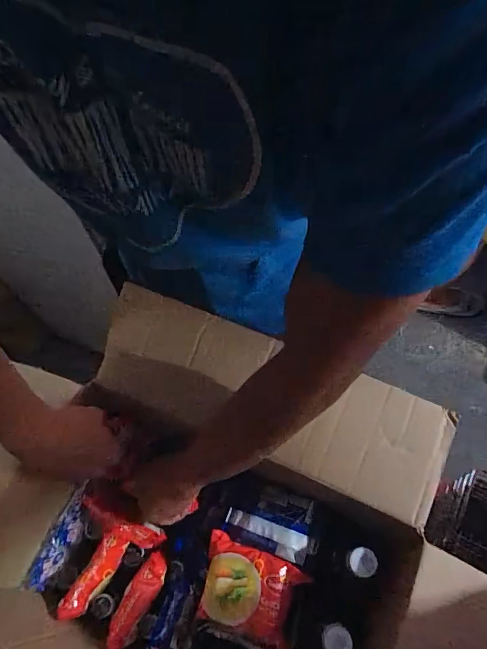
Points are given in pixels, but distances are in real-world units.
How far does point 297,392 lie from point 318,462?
5.38 inches

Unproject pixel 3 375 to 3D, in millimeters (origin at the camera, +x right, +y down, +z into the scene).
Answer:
(-225, 53, 381)

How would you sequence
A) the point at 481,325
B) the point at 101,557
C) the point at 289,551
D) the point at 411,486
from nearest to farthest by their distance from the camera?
the point at 411,486, the point at 289,551, the point at 101,557, the point at 481,325

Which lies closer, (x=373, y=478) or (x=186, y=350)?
(x=373, y=478)

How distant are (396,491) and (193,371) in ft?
0.842

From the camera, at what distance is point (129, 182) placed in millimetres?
303

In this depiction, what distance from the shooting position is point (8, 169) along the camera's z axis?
514mm

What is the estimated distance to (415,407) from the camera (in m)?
0.404

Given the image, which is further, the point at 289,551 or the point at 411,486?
the point at 289,551

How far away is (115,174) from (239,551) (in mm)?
410

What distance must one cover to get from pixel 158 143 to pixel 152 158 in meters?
0.025

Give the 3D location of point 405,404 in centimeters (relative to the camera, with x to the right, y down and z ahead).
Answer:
(17.7, 9.0, 40.5)

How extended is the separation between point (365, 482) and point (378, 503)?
0.024m

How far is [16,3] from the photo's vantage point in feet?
0.717

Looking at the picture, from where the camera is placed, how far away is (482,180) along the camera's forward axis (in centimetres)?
17.9

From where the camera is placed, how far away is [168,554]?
1.616 ft

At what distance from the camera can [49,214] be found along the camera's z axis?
548 mm

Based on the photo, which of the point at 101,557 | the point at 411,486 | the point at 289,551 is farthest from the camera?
the point at 101,557

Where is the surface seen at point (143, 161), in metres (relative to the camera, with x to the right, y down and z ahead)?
(-0.070, -0.112, 0.308)

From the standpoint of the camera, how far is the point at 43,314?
538 millimetres

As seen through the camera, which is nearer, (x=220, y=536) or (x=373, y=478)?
(x=373, y=478)

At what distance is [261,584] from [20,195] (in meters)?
0.549

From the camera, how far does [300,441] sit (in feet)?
1.327
